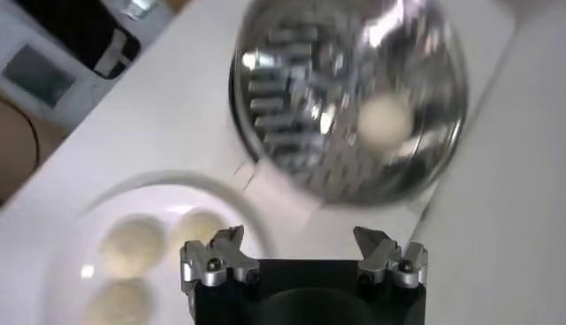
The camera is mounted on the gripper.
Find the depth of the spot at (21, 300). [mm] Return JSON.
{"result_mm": 408}
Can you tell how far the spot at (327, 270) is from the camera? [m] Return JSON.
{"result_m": 0.156}
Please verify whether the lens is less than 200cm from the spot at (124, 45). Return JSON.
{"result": true}
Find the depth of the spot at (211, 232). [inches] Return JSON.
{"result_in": 18.5}
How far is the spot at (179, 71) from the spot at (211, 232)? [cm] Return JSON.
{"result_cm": 27.5}
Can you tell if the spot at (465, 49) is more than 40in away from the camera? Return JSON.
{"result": false}
